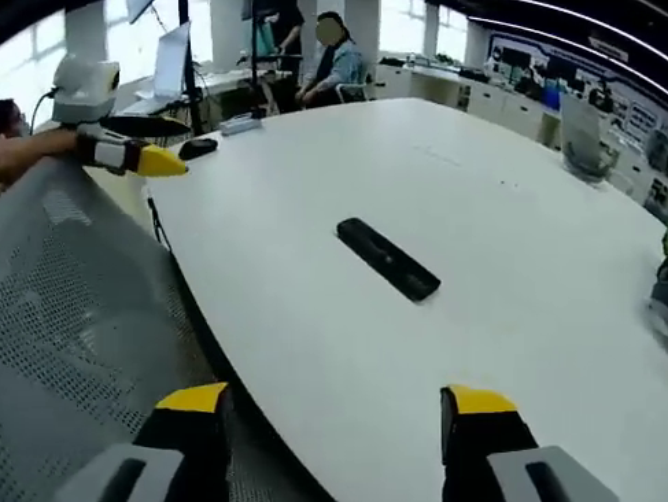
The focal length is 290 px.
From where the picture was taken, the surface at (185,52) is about 600 mm away.
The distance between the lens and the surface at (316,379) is 228 mm.
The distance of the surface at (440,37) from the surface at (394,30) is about 1110 mm.
